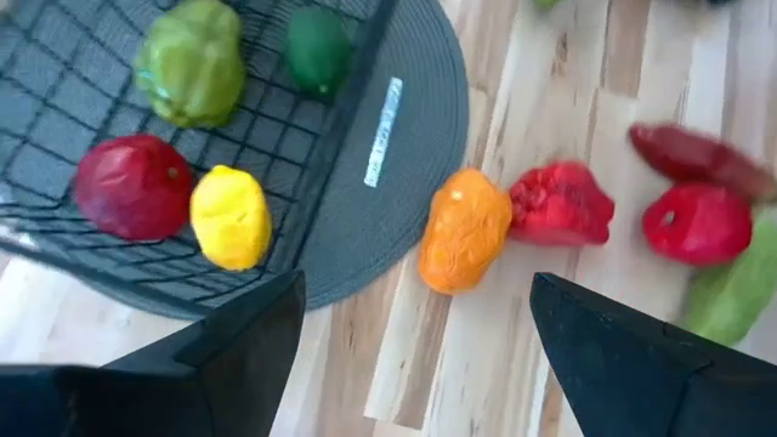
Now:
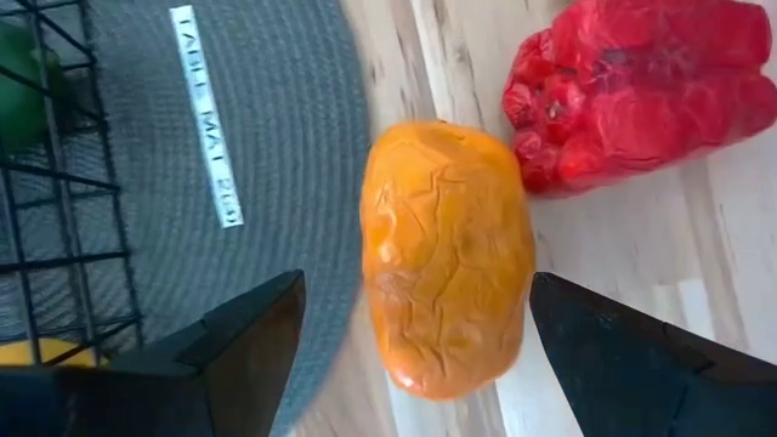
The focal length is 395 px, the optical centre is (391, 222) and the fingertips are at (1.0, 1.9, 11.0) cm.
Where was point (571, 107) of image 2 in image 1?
[539, 199]
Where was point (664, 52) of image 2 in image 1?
[578, 193]
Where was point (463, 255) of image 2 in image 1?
[481, 225]
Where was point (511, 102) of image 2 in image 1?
[515, 190]
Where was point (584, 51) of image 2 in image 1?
[554, 179]
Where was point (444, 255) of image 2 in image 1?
[475, 222]
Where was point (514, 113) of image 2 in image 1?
[514, 194]
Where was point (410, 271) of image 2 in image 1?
[460, 221]
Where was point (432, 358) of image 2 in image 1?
[451, 259]
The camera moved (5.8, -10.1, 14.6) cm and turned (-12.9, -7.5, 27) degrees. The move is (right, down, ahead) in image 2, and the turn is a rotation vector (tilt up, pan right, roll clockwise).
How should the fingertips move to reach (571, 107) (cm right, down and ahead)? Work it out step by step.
Match in image 1: (539, 199)
Lens distortion: small
With the camera's turn undone = (539, 199) rotated by (12.9, 7.5, -27) degrees = (558, 19)
Shift in y = 19 - 107 = -88 px
Pixels from centre = 19 - 222 = -203 px
Depth = (focal length × move down - pixels from centre × move ahead) / shift = (395 × (-10.1) - (-203) × 14.6) / (-88) = (-3989.5 - (-2963.8)) / (-88) = -1025.7 / (-88) = 11.7 cm
Right of the camera = (x - centre x) × depth / focal length = (571 - 391) × 11.7 / 395 = 5.3 cm
Down from the camera = (y - centre y) × depth / focal length = (107 - 222) × 11.7 / 395 = -3.4 cm
Offset = (right, down, depth) - fingertips = (5.3, -3.4, 11.7) - (1.0, 1.9, 11.0) = (4.3, -5.3, 0.7) cm
Between the fingers? no
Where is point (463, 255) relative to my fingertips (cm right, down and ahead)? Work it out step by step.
Match in image 1: (481, 225)
Lens distortion: small
With the camera's turn undone = (481, 225) rotated by (12.9, 7.5, -27) degrees = (509, 79)
Shift in y = 79 - 255 = -176 px
Pixels from centre = 79 - 222 = -143 px
Depth = (focal length × move down - pixels from centre × move ahead) / shift = (395 × (-10.1) - (-143) × 14.6) / (-176) = (-3989.5 - (-2087.8)) / (-176) = -1901.7 / (-176) = 10.8 cm
Right of the camera = (x - centre x) × depth / focal length = (463 - 391) × 10.8 / 395 = 2.0 cm
Down from the camera = (y - centre y) × depth / focal length = (255 - 222) × 10.8 / 395 = 0.9 cm
Offset = (right, down, depth) - fingertips = (2.0, 0.9, 10.8) - (1.0, 1.9, 11.0) = (1.0, -1.0, -0.2) cm
Between the fingers? yes
